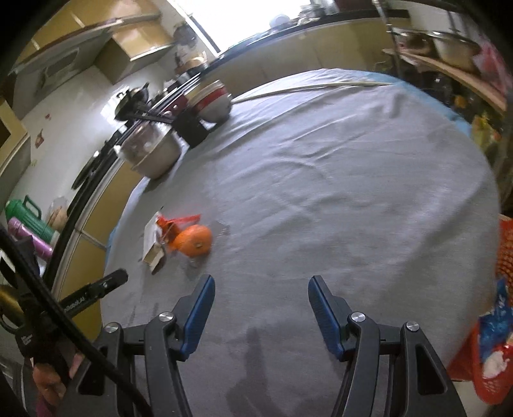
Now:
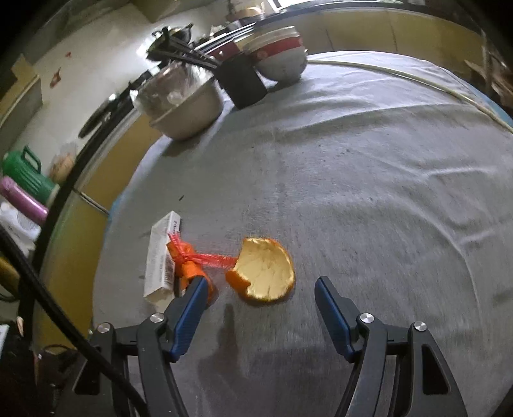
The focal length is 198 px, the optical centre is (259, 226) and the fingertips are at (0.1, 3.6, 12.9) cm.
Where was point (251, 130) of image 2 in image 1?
[199, 158]
